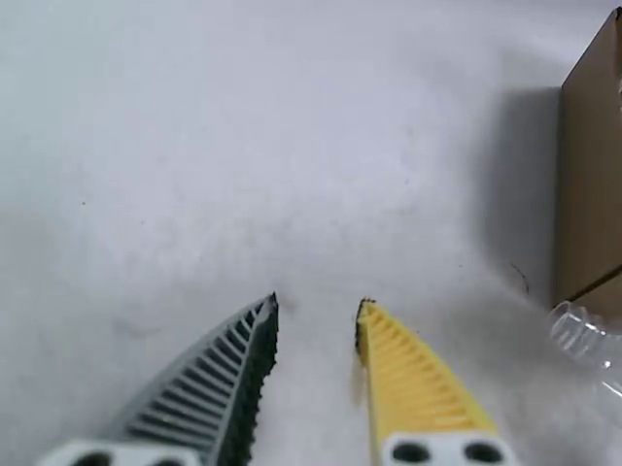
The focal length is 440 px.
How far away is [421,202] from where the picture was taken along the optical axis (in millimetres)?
204

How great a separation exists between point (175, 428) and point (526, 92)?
25.7cm

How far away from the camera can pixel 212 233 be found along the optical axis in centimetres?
18.3

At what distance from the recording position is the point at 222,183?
0.20 meters

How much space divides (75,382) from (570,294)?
7.32 inches

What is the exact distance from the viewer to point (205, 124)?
0.21 meters

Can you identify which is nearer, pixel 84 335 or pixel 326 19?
pixel 84 335

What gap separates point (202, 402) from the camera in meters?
0.09

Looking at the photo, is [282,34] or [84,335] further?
[282,34]

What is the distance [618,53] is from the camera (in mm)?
195

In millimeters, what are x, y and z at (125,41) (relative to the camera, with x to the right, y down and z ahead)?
(-102, -105, 241)

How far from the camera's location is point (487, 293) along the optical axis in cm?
18.2

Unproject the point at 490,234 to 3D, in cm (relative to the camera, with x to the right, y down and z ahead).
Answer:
(8.0, 0.0, 19.8)

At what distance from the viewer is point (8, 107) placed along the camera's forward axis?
207 millimetres

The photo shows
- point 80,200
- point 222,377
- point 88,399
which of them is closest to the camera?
point 222,377

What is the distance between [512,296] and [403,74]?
0.14 meters

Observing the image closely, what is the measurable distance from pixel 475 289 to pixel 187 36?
0.20 meters

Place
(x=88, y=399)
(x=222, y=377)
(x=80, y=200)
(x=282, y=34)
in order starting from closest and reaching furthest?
(x=222, y=377), (x=88, y=399), (x=80, y=200), (x=282, y=34)

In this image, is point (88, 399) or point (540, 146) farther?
point (540, 146)

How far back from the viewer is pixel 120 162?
0.20 metres

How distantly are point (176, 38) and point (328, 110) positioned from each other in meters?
0.10

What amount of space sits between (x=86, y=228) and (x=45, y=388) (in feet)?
0.20

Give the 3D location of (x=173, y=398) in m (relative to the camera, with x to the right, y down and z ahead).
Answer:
(-0.028, 0.034, 0.090)
